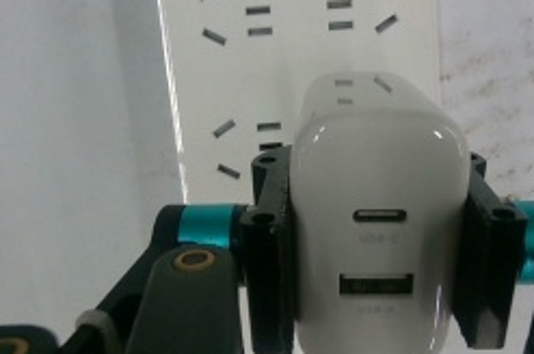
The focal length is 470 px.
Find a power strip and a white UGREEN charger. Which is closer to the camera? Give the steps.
Power strip: pixel (279, 18), depth ≈ 14.5 cm
White UGREEN charger: pixel (379, 173), depth ≈ 8.8 cm
Comparison: 8.8 < 14.5
Closer: white UGREEN charger
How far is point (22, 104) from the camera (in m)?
0.17
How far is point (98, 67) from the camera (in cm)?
17.4
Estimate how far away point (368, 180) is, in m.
0.09
